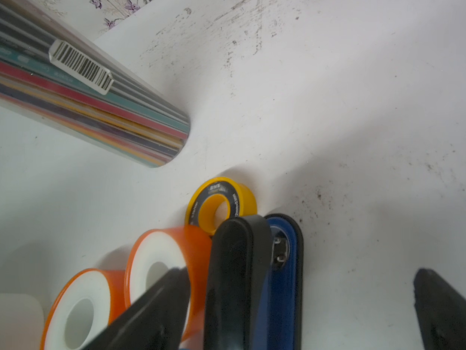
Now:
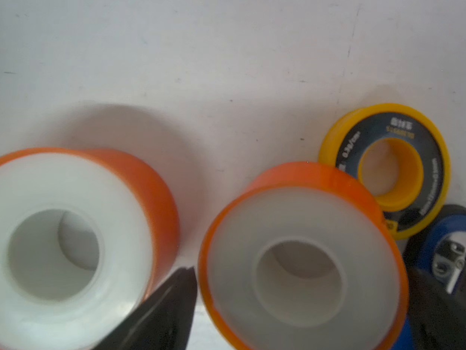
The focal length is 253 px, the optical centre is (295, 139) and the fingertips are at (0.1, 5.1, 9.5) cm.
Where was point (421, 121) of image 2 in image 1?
[224, 180]
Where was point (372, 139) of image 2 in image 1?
[202, 201]
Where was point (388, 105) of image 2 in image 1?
[208, 182]
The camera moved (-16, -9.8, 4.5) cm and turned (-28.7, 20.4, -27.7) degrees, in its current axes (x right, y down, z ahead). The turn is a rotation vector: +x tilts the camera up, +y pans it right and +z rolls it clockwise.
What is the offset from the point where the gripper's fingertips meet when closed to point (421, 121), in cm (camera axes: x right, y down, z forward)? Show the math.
Match in image 1: (224, 180)
Lens distortion: small
With the camera's turn undone = (224, 180) rotated by (28.7, -20.4, 27.7) degrees = (121, -30)
Parallax in x = 121 - 421 = -300 px
Pixels from centre = 121 - 295 = -174 px
Depth = (focal length · move right - pixels from centre · move ahead) / parallax = (253 · (-16) - (-174) · 4.5) / (-300) = (-4048 - (-783)) / (-300) = -3265 / (-300) = 10.9 cm
Right of the camera = (x - centre x) · depth / focal length = (421 - 295) · 10.9 / 253 = 5.4 cm
Down from the camera = (y - centre y) · depth / focal length = (121 - 139) · 10.9 / 253 = -0.8 cm
Offset = (right, down, depth) - fingertips = (5.4, -0.8, 10.9) - (0.1, 5.1, 9.5) = (5.3, -5.9, 1.4) cm
If I closed now, would that point be between the fingertips? no
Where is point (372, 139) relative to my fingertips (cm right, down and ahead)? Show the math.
Match in image 1: (202, 201)
Lens distortion: small
With the camera's turn undone = (202, 201) rotated by (28.7, -20.4, 27.7) degrees = (80, -21)
Parallax in x = 80 - 372 = -292 px
Pixels from centre = 80 - 295 = -215 px
Depth = (focal length · move right - pixels from centre · move ahead) / parallax = (253 · (-16) - (-215) · 4.5) / (-292) = (-4048 - (-967.5)) / (-292) = -3080.5 / (-292) = 10.5 cm
Right of the camera = (x - centre x) · depth / focal length = (372 - 295) · 10.5 / 253 = 3.2 cm
Down from the camera = (y - centre y) · depth / focal length = (139 - 139) · 10.5 / 253 = 0.0 cm
Offset = (right, down, depth) - fingertips = (3.2, 0.0, 10.5) - (0.1, 5.1, 9.5) = (3.1, -5.1, 1.0) cm
If I closed now, would that point be between the fingertips? no
